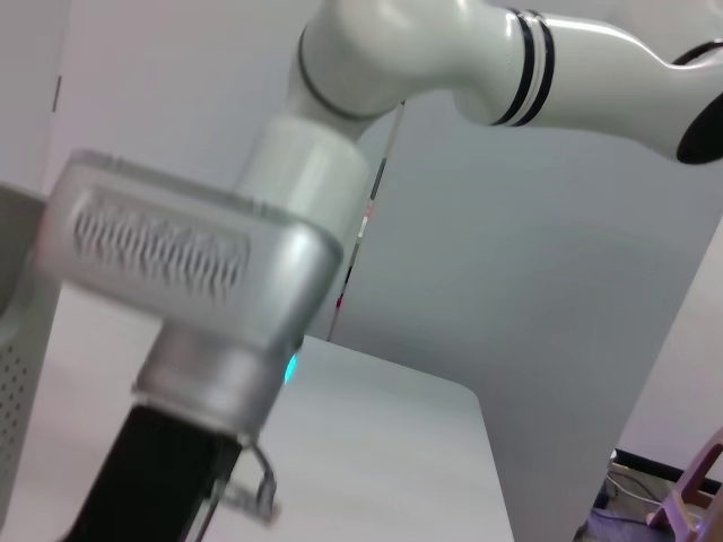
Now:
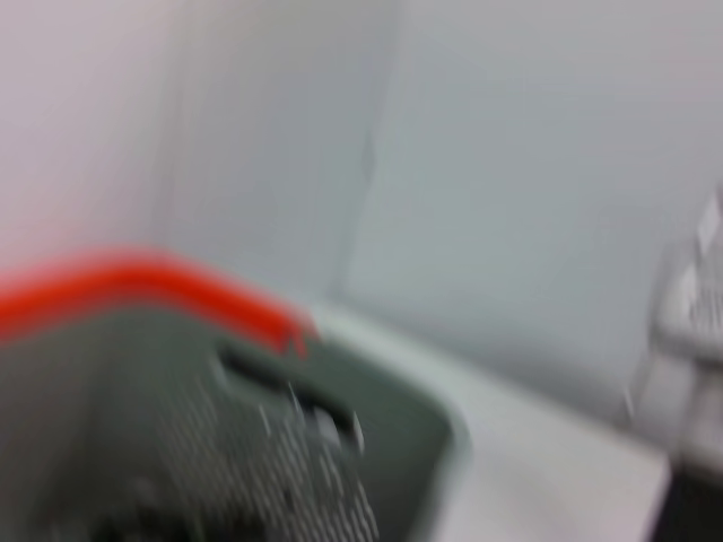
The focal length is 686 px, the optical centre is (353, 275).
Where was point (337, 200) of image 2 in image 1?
[29, 155]
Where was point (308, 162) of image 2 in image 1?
out of view
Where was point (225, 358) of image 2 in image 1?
out of view
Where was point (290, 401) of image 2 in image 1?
out of view
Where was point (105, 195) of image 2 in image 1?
out of view
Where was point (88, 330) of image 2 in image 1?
out of view
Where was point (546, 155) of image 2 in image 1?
[243, 105]
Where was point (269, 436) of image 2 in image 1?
out of view
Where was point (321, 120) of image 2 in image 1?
out of view
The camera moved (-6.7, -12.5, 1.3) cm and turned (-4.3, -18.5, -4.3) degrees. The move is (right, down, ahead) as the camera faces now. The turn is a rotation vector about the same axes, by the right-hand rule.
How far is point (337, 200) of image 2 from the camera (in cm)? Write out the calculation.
Match in image 1: (29, 155)
Lens distortion: small
With the camera's turn undone = (29, 155) rotated by (4.3, 18.5, 4.3) degrees = (279, 100)
Parallax in y = 100 − 200 = -100 px
Pixels from centre = 100 − 275 = -175 px
Depth = (focal length × move down − pixels from centre × move ahead) ÷ parallax = (686 × (-12.5) − (-175) × 1.3) ÷ (-100) = (-8575 − (-227.5)) ÷ (-100) = -8347.5 ÷ (-100) = 83.5 cm
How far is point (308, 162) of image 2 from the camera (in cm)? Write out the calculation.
Match in image 1: out of view, so can't triangulate
Depth ≈ 73.7 cm
